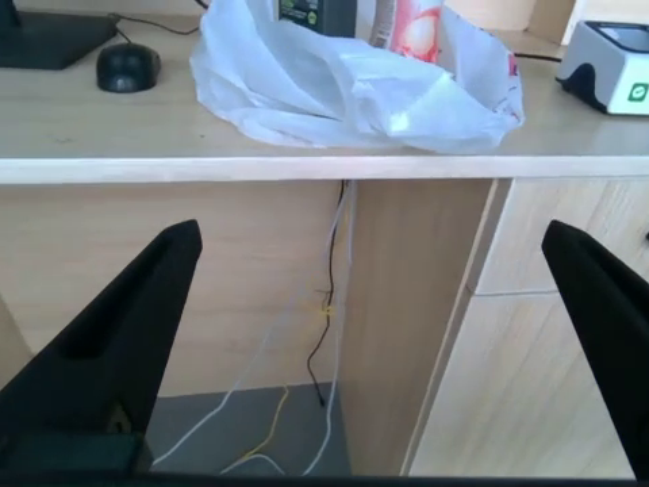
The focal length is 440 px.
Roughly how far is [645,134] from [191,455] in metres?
1.068

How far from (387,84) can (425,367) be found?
380mm

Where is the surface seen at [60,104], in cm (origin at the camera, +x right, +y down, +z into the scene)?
(-21.5, -11.3, 36.7)

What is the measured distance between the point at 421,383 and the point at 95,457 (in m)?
0.524

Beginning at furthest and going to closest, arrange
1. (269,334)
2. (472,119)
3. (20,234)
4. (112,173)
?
(269,334) > (20,234) > (112,173) > (472,119)

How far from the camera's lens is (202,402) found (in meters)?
1.117

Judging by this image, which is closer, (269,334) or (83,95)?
(83,95)

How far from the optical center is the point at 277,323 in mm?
1023

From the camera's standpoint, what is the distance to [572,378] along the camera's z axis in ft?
1.747

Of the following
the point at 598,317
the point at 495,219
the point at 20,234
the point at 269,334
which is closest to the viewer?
the point at 598,317

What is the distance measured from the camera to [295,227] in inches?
34.50

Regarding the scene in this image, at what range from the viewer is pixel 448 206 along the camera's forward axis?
446 mm

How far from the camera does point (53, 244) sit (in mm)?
840

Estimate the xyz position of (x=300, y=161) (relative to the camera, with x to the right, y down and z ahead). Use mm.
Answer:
(-16, -58, 314)

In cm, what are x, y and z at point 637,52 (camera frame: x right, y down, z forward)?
(29.0, -17.7, 39.5)

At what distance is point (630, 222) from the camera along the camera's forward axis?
408mm

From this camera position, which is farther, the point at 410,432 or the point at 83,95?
the point at 410,432

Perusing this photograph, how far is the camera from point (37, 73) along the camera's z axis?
1.388 ft

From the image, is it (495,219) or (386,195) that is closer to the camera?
(495,219)

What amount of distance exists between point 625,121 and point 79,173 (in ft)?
1.558

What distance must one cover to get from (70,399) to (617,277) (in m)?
0.116

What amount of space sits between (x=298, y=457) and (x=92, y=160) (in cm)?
93.1

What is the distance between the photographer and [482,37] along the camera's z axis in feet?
1.377
